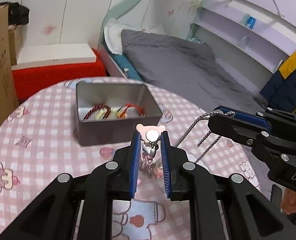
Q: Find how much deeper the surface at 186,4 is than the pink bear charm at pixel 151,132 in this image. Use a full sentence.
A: The surface at 186,4 sits deeper in the scene than the pink bear charm at pixel 151,132, by 1275 millimeters.
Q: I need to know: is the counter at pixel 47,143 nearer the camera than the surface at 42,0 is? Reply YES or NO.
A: YES.
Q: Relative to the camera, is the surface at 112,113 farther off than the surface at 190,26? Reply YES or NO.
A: NO.
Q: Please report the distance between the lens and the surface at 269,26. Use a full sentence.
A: By my estimate, the surface at 269,26 is 989 millimeters from the camera.
